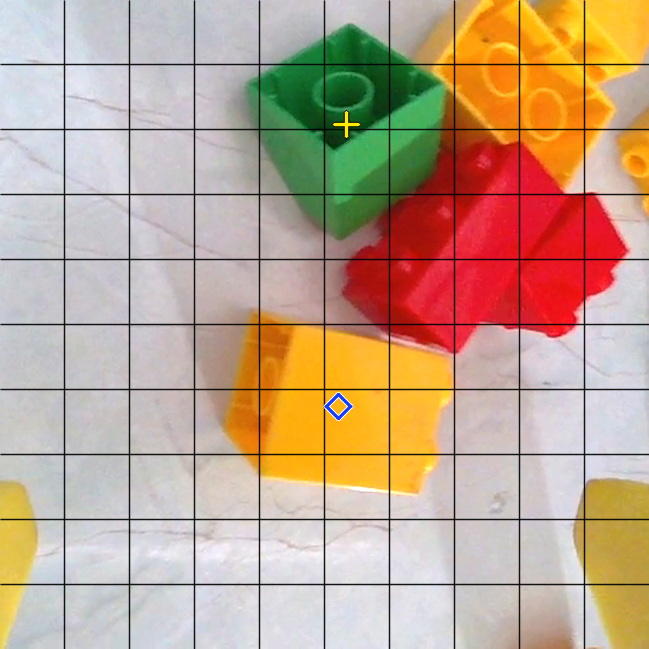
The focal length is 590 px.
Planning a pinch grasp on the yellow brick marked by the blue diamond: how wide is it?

roughly 3 centimetres

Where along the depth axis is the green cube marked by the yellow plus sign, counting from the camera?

roughly 13 centimetres

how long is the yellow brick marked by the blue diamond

roughly 5 centimetres

